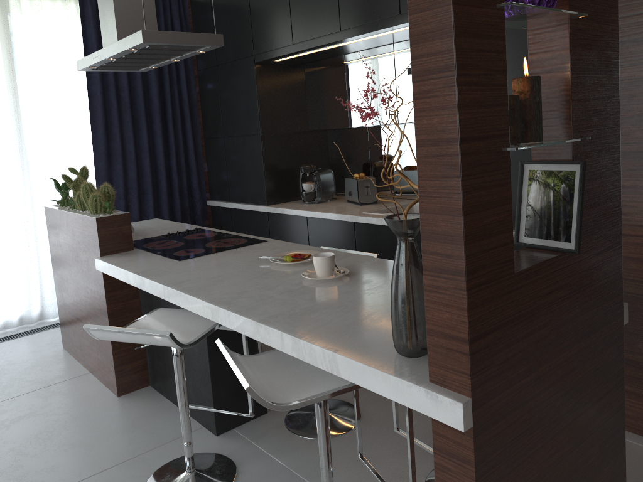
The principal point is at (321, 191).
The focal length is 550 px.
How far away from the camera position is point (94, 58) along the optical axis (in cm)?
319

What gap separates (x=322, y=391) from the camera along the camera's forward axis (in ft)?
4.79

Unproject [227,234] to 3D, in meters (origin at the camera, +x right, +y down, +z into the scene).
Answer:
(-0.54, 0.25, 3.20)

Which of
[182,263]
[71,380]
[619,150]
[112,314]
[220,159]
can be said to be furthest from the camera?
[220,159]

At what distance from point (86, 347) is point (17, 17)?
2.53 metres

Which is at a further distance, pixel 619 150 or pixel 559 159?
pixel 619 150

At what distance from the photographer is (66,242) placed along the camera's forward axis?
131 inches

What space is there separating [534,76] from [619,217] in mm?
555

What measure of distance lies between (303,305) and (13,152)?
332 cm

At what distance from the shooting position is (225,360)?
249cm

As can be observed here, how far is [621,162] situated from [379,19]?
5.26 feet

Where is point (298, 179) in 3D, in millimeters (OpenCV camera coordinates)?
(-188, -96, 4546)

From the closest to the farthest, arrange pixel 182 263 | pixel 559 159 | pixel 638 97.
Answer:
pixel 559 159, pixel 638 97, pixel 182 263

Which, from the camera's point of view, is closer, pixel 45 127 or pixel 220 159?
pixel 45 127

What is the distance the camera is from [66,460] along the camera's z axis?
2.37 m

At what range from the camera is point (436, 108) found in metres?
1.09

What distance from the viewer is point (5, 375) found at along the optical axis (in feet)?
10.9

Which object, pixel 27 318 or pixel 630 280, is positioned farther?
pixel 27 318

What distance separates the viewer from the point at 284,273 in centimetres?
222

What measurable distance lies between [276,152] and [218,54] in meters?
1.00

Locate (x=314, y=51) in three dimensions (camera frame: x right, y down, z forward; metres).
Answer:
(-0.05, -0.98, 3.88)

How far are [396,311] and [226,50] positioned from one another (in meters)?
2.48

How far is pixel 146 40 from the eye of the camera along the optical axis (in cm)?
267
